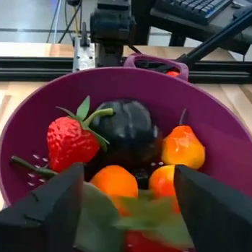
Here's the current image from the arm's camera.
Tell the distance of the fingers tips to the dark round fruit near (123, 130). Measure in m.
about 0.055 m
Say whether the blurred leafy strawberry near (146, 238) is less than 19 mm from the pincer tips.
no
